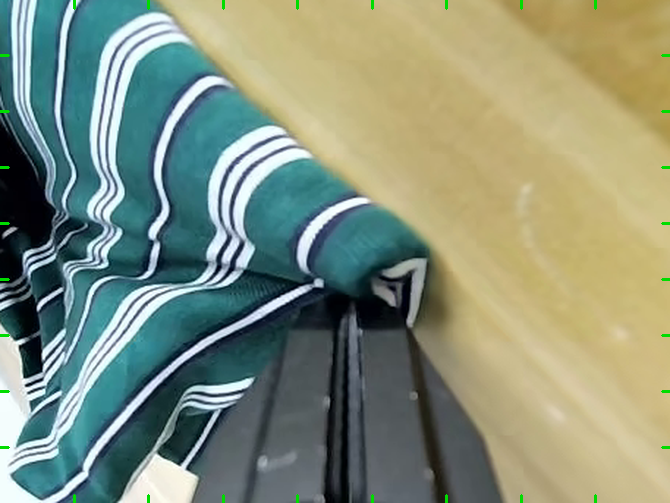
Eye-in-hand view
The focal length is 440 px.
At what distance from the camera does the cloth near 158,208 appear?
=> approx. 11.4cm
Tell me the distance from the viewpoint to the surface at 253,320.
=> approx. 10.2cm
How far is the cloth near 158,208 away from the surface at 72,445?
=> approx. 6.8cm
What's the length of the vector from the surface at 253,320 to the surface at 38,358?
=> approx. 11.6cm
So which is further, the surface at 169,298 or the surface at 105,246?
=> the surface at 105,246
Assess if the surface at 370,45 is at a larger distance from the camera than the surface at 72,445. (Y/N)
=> N
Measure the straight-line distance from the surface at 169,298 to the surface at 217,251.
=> approx. 1.8cm
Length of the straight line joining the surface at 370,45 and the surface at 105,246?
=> approx. 10.1cm
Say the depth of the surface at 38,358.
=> approx. 16.8cm
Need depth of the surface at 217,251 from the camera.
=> approx. 10.5cm
